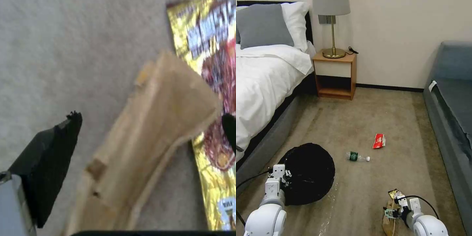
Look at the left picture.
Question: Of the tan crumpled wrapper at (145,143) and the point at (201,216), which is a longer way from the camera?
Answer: point at (201,216)

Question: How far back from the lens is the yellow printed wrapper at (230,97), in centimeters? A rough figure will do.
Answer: 14

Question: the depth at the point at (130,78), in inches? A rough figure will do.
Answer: 7

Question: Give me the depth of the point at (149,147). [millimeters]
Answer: 125

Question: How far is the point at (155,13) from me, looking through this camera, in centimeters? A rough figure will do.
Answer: 18

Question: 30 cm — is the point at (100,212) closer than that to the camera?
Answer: yes

